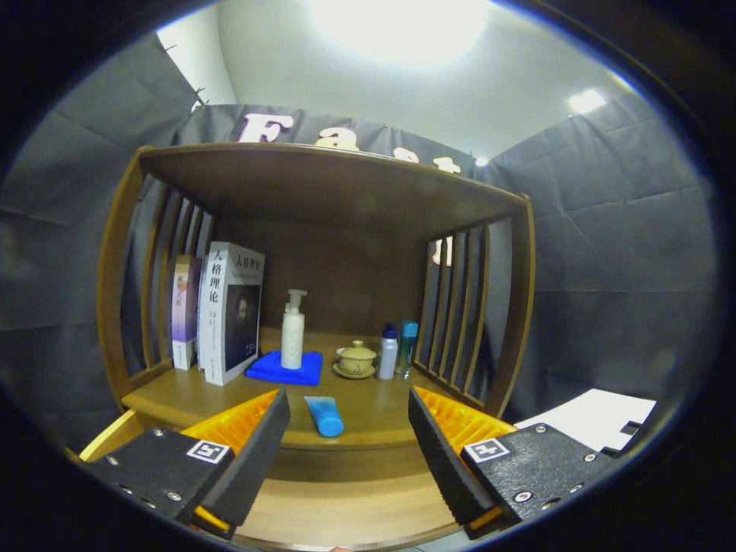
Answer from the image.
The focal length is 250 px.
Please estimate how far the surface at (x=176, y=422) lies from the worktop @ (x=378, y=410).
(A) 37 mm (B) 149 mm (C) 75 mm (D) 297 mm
D

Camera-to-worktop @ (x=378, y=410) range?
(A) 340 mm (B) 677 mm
A

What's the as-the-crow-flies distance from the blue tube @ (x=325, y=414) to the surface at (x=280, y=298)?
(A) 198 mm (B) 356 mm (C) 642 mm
B

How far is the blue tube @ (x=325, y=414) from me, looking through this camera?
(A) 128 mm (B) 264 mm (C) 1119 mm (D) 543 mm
B

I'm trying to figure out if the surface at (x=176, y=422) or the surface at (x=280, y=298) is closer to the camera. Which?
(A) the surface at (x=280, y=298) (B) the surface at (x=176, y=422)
B

